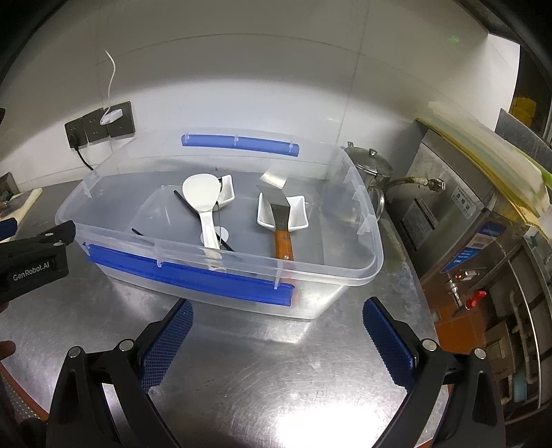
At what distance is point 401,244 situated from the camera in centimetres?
38.4

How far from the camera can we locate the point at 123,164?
286 mm

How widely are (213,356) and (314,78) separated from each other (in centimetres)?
49.3

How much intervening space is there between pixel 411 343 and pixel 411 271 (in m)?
0.340

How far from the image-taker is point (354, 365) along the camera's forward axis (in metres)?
0.223

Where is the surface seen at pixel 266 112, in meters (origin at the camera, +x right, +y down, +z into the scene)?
(-0.015, -0.266, 0.380)

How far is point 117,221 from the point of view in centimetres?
30.0

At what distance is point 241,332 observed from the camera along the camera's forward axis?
0.243 m

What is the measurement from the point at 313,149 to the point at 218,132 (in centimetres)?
17.8

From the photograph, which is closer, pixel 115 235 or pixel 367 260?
pixel 115 235

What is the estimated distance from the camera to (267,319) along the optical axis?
25.8 cm

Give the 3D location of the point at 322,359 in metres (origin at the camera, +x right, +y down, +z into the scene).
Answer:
(0.059, 0.146, 0.228)

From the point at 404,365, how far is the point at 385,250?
0.346 m

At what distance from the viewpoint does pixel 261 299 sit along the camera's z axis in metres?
0.173

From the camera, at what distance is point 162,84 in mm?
305

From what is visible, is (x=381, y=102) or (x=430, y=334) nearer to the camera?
(x=430, y=334)

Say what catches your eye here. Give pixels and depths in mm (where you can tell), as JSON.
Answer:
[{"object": "white tiled wall", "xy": [241, 79], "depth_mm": 322}, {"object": "clear bin", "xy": [365, 220]}, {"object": "white rice paddle", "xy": [203, 196], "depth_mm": 327}]

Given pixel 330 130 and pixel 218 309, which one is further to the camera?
pixel 330 130
